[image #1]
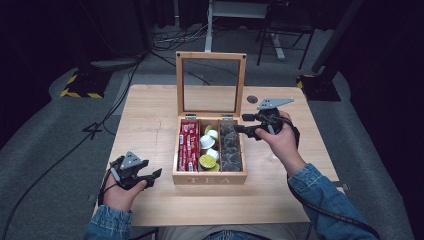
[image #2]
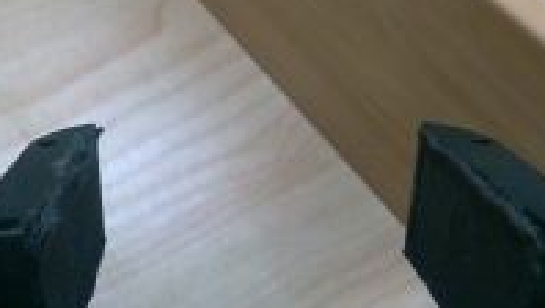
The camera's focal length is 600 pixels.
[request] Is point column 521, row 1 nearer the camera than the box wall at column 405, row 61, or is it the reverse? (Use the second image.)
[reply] point column 521, row 1
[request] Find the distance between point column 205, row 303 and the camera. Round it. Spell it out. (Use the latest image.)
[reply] fifteen centimetres
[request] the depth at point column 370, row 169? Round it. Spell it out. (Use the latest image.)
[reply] eighteen centimetres
